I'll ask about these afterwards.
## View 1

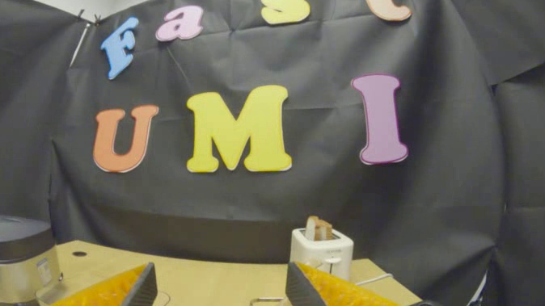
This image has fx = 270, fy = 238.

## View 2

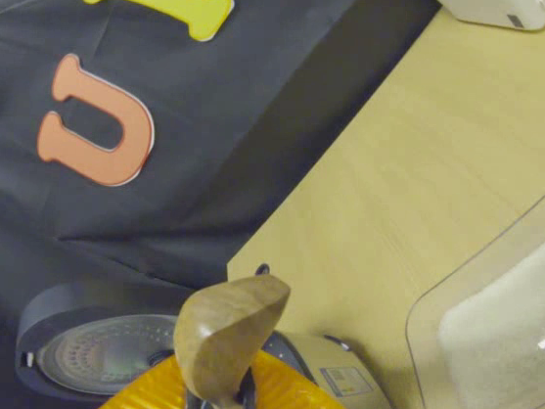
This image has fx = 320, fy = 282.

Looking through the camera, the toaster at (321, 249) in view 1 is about 53.6 cm away.
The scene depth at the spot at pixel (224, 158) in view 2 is 71.6 cm.
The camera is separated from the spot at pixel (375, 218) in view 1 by 75.2 cm.
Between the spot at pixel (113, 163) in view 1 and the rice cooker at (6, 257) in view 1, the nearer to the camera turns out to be the rice cooker at (6, 257) in view 1.
